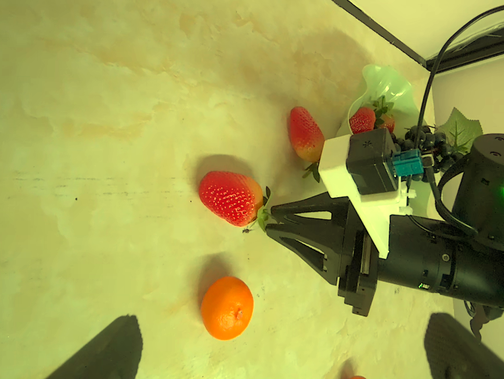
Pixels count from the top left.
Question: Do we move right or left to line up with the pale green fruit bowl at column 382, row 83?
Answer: Right.

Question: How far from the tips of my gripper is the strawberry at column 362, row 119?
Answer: 343 mm.

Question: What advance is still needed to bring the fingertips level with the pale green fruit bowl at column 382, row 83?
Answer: 353 mm.

